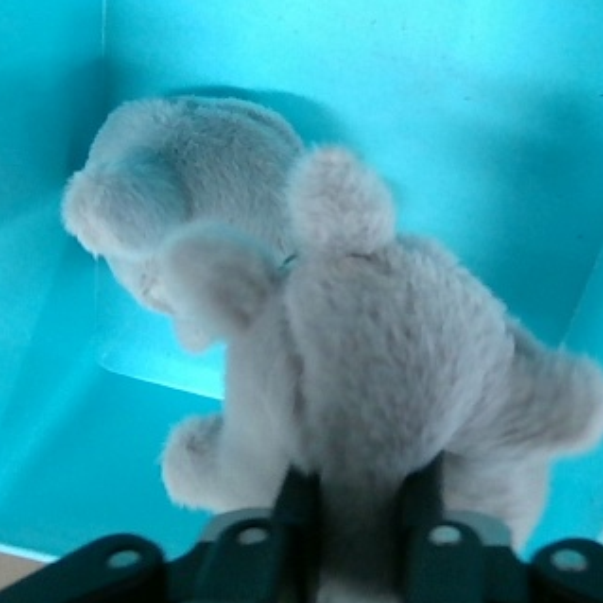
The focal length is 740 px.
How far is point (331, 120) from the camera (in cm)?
29.7
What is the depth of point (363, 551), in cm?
13.2
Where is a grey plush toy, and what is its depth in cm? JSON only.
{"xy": [375, 363], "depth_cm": 13.9}
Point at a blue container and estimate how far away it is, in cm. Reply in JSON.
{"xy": [592, 6], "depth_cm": 26.7}
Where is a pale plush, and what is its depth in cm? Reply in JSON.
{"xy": [172, 161], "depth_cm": 24.1}
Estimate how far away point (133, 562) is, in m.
0.109
